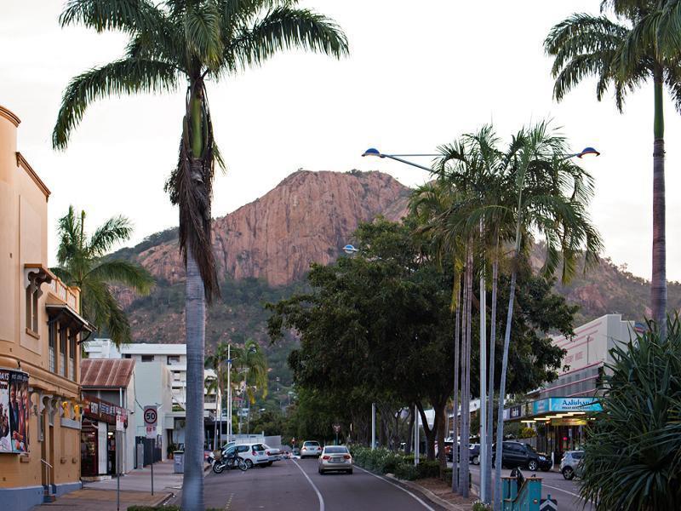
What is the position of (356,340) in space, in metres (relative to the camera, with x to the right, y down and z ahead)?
(0.54, 2.90, 31.56)

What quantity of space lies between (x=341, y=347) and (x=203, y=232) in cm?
1319

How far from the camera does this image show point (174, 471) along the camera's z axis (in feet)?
171

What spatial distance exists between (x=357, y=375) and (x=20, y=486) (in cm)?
1309

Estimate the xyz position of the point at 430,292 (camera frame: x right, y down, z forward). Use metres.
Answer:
(3.11, 1.28, 31.88)

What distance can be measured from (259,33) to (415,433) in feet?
91.7

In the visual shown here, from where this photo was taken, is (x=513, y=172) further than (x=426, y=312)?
No

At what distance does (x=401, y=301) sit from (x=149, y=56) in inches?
532

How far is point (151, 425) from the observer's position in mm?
30250

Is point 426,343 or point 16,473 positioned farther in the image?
point 426,343

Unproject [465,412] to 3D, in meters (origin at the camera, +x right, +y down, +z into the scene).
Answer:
(3.56, 4.48, 26.27)

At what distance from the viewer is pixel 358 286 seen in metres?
32.9

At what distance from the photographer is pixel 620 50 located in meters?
21.7

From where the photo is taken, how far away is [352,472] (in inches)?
1838

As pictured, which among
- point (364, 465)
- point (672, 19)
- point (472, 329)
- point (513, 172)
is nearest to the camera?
point (672, 19)

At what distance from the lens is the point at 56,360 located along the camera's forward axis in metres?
31.0

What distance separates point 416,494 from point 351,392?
1259 centimetres

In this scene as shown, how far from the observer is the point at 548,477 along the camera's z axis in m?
43.6

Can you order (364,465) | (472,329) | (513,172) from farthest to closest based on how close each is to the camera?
(364,465) → (472,329) → (513,172)

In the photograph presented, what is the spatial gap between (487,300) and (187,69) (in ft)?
51.2

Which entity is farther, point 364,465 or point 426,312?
point 364,465

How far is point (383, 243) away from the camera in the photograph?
33500 millimetres

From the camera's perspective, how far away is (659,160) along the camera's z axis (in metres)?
22.8
